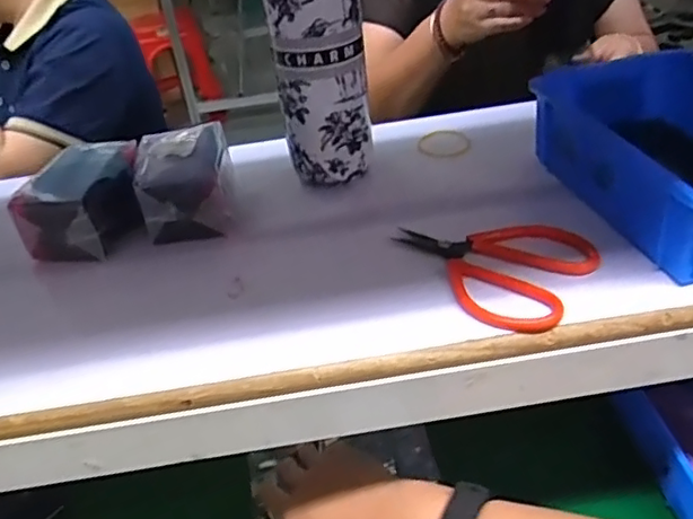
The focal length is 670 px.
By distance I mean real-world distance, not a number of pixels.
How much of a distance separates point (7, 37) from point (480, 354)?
886 millimetres

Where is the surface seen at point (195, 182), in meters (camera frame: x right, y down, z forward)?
(-0.102, -0.052, 0.452)

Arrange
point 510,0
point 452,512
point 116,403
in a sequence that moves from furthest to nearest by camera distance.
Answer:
point 510,0 → point 452,512 → point 116,403

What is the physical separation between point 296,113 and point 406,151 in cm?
11.1

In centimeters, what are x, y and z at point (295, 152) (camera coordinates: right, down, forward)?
(-4.0, -8.2, 51.5)

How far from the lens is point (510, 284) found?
0.40 meters

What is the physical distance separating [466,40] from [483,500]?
55.5 cm

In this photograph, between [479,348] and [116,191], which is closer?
[479,348]

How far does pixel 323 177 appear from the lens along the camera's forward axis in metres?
0.52

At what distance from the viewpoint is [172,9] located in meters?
2.58

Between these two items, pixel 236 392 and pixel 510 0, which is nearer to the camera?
pixel 236 392

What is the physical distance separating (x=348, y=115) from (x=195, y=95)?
8.125ft

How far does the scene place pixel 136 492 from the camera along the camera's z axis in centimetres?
61.2

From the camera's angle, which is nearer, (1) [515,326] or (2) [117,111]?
(1) [515,326]

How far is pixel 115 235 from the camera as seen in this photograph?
46.9cm

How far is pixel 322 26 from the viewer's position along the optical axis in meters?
0.45

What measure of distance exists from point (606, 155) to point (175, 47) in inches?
100.38

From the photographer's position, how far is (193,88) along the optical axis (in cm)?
279.5

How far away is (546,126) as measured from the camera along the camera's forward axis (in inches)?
19.37

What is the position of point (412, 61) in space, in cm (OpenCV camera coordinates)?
(8.4, -25.1, 84.8)

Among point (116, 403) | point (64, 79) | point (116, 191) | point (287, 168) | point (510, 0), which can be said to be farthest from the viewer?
point (64, 79)

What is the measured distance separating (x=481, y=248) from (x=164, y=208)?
0.21 metres

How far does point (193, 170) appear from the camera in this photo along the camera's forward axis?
17.99 inches
